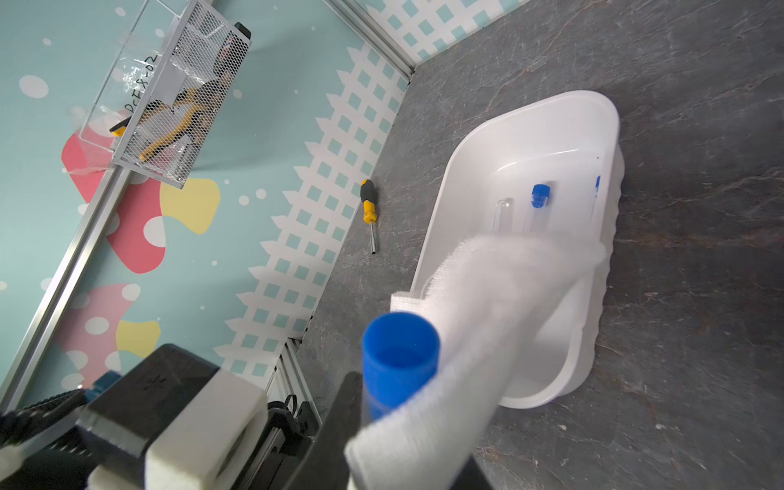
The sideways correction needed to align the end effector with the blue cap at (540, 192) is 15.7 centimeters to the right.
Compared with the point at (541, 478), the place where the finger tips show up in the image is higher.
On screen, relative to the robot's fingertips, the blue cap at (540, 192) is higher.
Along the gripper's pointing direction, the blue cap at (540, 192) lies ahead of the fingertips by 21.0 centimeters.
